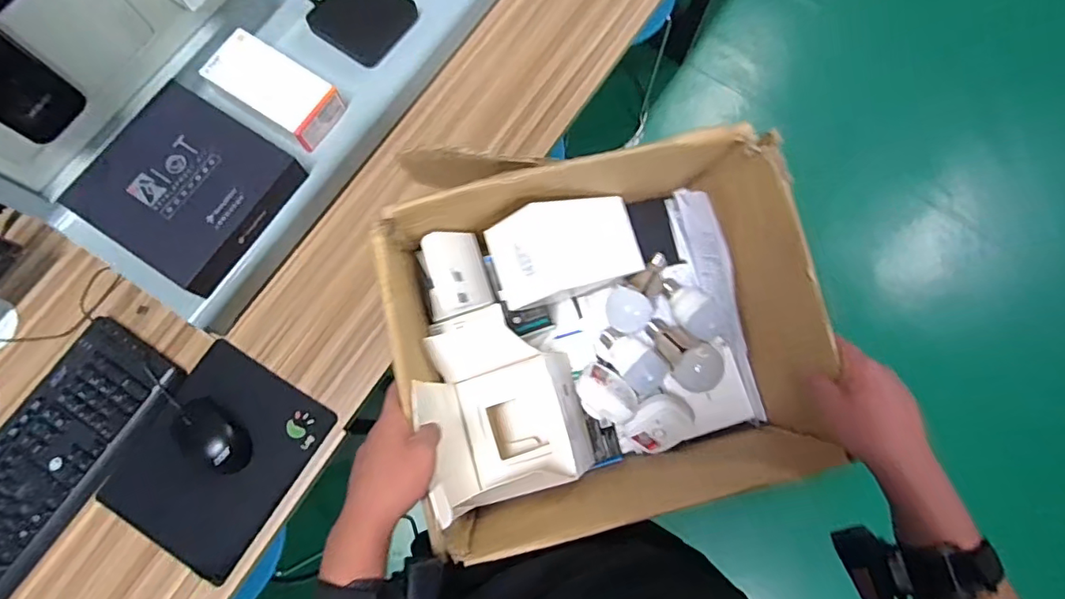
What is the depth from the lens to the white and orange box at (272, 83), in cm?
71.2
